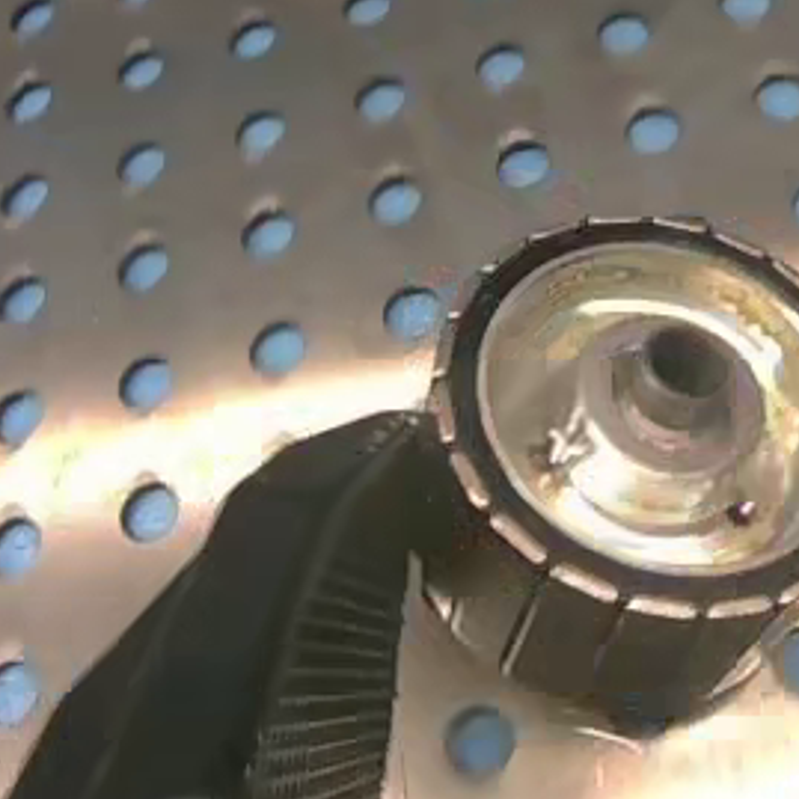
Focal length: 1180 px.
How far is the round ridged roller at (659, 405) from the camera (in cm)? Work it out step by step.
Real size ≈ 4.3 cm
Opposite edges: (649, 718), (665, 222)
Size in pixels = √((665 − 649)² + (718 − 222)²) = 496 px
Depth = focal length × real size ÷ size in pixels = 1180 × 4.3 ÷ 496 = 10.2 cm
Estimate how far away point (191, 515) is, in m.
0.120
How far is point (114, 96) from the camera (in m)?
0.150
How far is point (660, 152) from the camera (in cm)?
13.7
